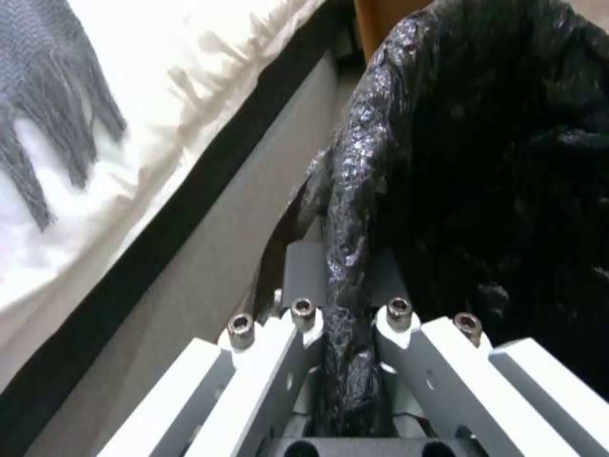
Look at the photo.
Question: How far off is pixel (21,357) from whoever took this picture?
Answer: ~34.2 centimetres

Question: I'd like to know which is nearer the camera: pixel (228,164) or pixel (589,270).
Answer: pixel (589,270)

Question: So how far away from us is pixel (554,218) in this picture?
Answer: ~19.2 centimetres

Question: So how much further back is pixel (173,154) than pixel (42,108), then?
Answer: ~13.8 centimetres

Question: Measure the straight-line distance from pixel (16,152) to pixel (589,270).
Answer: ~50.6 centimetres

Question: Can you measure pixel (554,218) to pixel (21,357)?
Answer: ~50.7 centimetres

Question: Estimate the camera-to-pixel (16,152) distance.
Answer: ~32.6 centimetres

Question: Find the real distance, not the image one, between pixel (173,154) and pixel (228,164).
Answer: ~19.7 centimetres

